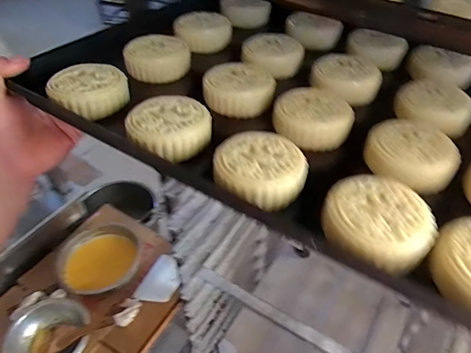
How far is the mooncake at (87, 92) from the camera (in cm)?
36.7
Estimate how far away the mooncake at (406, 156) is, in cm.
32.6
